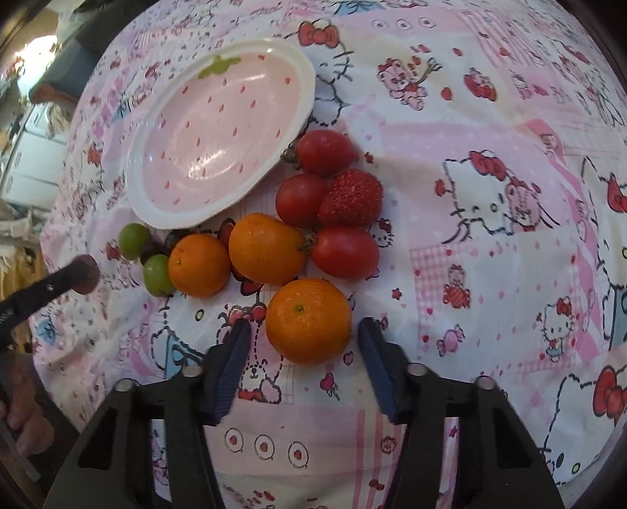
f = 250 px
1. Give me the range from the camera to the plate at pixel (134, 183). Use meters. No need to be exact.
Roughly 0.18 m.
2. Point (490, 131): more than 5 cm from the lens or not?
Yes.
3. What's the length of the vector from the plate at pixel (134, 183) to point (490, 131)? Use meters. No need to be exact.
Roughly 0.29 m.
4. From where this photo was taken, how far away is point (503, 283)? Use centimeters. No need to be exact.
Roughly 10 cm.
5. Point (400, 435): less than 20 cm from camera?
Yes.
